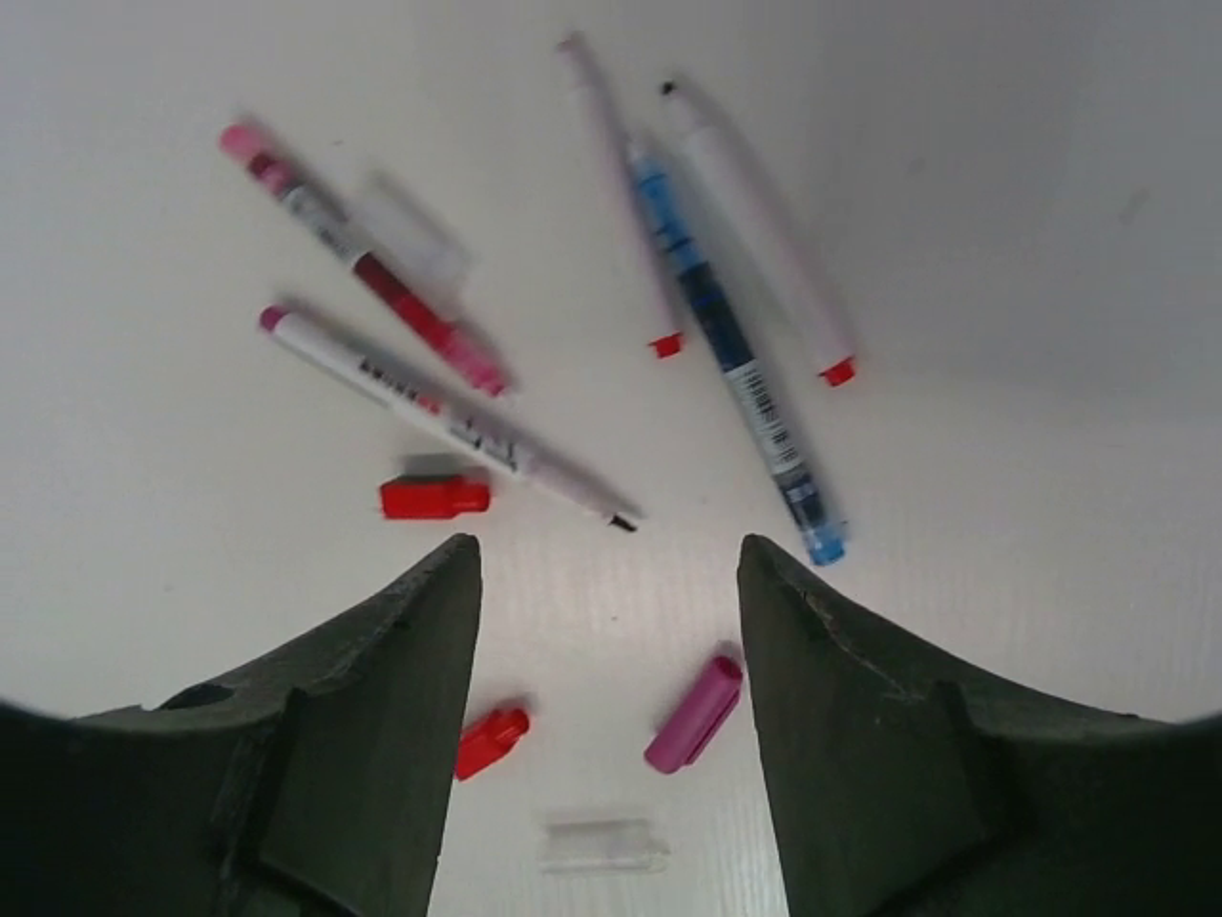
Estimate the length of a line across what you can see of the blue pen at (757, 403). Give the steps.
True size ≈ 12.1 cm
Endpoints: (631, 144), (834, 561)
Apparent size = √((834 − 631)² + (561 − 144)²) = 464 px
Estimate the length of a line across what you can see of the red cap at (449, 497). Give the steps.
True size ≈ 3.5 cm
Endpoints: (380, 497), (489, 497)
Apparent size = 489 − 380 = 109 px
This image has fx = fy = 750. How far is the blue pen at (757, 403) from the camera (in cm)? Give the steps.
Distance = focal length × true size ÷ apparent size = 750 × 12.1 ÷ 464 = 19.6 cm
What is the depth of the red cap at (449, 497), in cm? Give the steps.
Distance = focal length × true size ÷ apparent size = 750 × 3.5 ÷ 109 = 24.1 cm
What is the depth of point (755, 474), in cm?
20.4
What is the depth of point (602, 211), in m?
0.20
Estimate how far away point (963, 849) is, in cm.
5.8
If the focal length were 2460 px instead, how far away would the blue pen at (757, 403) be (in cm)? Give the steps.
Distance = focal length × true size ÷ apparent size = 2460 × 12.1 ÷ 464 = 64.2 cm
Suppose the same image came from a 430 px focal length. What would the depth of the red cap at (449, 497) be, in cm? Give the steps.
Distance = focal length × true size ÷ apparent size = 430 × 3.5 ÷ 109 = 13.8 cm
